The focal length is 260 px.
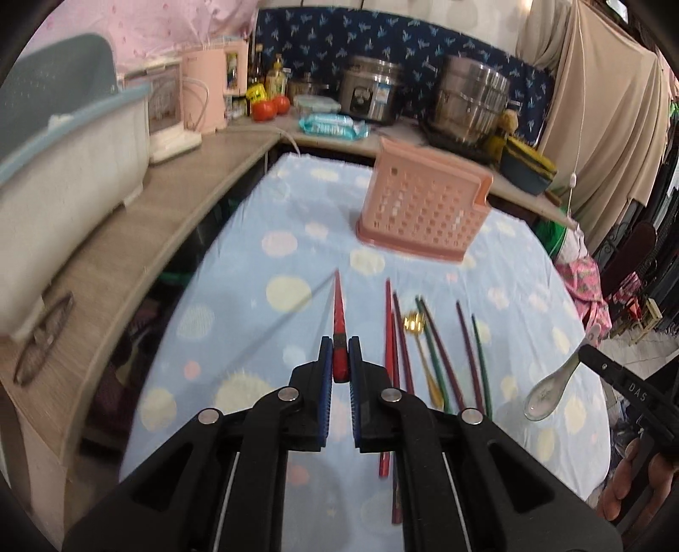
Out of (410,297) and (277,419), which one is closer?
(277,419)

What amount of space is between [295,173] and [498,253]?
0.442 m

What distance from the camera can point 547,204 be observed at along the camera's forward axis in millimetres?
737

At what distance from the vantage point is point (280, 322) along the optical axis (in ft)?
0.895

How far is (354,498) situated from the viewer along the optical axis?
0.537 feet

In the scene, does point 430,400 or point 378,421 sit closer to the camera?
point 378,421

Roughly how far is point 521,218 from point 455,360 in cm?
84.7

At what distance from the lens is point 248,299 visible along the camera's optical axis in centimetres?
28.3

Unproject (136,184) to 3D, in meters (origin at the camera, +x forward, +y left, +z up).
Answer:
(0.299, 0.319, 0.143)

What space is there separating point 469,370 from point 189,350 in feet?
1.026

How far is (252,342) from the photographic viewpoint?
0.250 metres

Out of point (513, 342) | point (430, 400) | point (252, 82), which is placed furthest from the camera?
point (252, 82)

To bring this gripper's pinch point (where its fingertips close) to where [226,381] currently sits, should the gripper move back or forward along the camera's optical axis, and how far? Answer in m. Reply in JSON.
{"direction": "forward", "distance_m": 0.086}

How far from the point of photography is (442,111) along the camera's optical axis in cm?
74.4

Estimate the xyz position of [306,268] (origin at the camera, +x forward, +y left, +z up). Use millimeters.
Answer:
(330, 43, 9)

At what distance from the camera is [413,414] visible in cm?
6.4

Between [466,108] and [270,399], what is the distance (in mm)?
959

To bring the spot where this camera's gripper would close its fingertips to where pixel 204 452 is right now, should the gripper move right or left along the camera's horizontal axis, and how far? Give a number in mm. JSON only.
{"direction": "left", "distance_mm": 33}

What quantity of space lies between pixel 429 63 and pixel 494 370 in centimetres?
121.9

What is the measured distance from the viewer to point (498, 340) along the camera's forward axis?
30.3 cm

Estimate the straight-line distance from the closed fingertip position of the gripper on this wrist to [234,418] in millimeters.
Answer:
72

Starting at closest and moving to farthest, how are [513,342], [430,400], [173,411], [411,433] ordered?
[411,433]
[173,411]
[430,400]
[513,342]

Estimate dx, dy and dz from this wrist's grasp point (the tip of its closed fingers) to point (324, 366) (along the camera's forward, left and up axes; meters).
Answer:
(-0.037, 0.005, 0.001)

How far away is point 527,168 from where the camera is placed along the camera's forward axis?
26.35 inches

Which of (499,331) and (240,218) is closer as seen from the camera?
(499,331)

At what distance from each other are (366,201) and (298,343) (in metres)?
0.225

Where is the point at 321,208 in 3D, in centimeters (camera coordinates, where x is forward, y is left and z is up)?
(42.2, 3.1, 11.1)
